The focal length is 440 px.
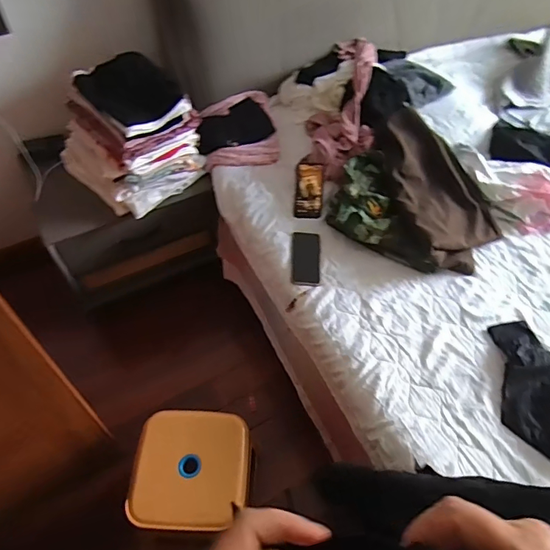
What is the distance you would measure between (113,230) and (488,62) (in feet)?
4.891

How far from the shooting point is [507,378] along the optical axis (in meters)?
0.965

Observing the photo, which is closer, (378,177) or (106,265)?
(378,177)

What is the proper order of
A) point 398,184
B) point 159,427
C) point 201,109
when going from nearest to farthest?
point 159,427
point 398,184
point 201,109

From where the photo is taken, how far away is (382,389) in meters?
0.954

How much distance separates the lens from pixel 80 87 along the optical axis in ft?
3.722

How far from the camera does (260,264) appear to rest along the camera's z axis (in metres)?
1.217

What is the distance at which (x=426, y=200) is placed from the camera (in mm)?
1187

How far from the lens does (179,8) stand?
113.5 cm

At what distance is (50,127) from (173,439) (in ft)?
3.112

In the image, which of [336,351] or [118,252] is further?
[118,252]

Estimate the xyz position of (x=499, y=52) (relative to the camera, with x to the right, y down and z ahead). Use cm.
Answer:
(86.5, -85.8, 170.0)

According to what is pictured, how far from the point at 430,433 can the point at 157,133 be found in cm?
96.9

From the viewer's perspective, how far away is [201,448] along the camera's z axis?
3.284 ft

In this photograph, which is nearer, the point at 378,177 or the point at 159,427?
the point at 159,427

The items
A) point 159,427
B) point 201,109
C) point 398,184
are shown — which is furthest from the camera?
point 201,109

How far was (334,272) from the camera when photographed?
44.67 inches

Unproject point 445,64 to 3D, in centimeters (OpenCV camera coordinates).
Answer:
(60.2, -74.1, 155.8)

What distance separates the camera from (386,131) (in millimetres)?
1242

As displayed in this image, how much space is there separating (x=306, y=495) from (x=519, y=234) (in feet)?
3.024

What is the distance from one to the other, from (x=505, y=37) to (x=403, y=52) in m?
0.476

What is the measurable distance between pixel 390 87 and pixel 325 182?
0.382 meters

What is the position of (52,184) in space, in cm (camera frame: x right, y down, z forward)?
(-63.0, -25.8, 125.2)
